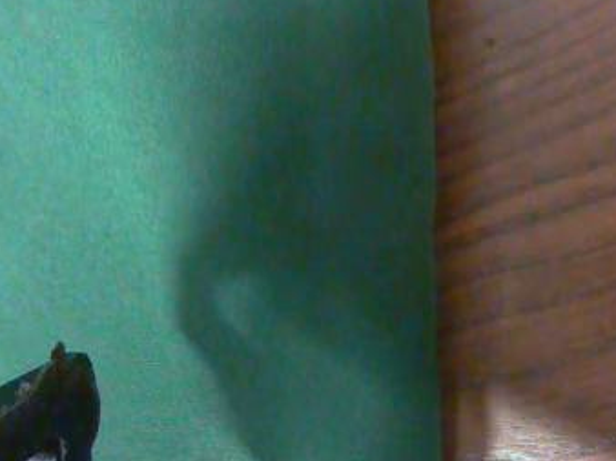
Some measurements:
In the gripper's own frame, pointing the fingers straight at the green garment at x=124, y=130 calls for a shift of 6.1cm to the left and 2.7cm up.
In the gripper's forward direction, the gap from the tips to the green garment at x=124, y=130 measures 5.7cm.
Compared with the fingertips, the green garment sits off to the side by 6.1cm to the left.
